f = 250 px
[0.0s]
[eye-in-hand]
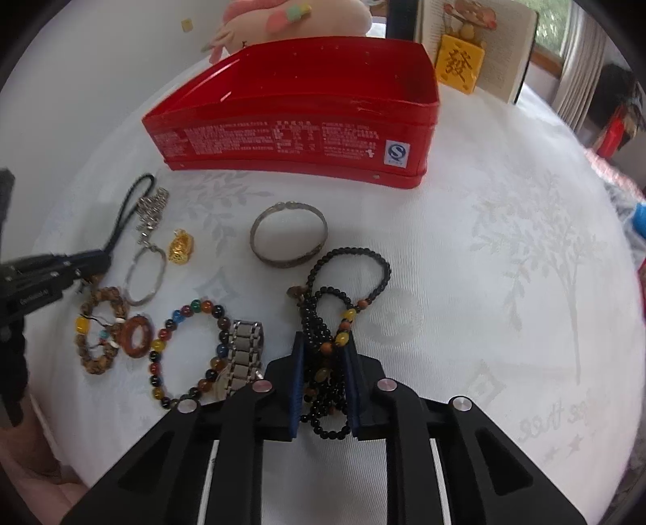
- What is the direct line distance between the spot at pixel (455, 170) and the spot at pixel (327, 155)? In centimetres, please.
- 10.7 cm.
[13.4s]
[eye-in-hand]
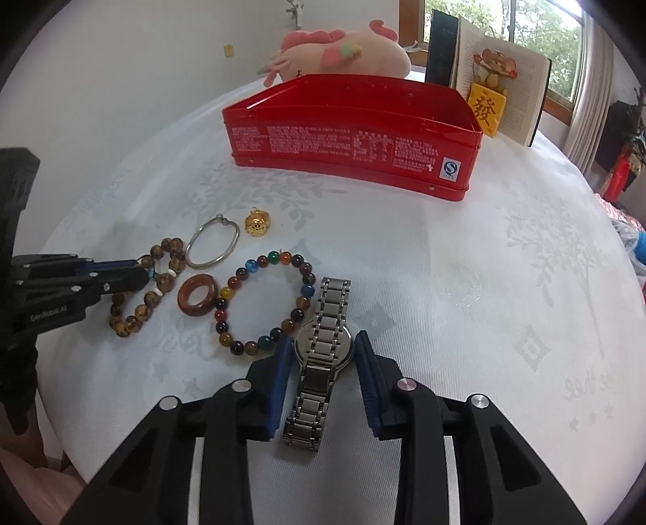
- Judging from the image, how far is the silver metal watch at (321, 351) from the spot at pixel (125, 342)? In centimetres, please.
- 13.7 cm.
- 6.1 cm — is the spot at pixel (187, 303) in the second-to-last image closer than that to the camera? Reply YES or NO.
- NO.
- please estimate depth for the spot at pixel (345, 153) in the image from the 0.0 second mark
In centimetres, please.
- 15.0 cm.
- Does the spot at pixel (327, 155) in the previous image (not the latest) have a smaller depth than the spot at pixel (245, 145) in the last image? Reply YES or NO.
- YES.
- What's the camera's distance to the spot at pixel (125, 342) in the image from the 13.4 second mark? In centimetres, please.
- 12.7 cm.
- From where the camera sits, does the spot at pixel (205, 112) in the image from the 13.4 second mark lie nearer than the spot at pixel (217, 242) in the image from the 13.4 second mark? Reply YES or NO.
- NO.
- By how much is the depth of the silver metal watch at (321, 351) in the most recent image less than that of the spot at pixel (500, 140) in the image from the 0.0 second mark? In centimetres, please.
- 7.6 cm.
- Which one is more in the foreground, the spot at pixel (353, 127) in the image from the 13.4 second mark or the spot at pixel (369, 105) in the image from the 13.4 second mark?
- The spot at pixel (353, 127) in the image from the 13.4 second mark.
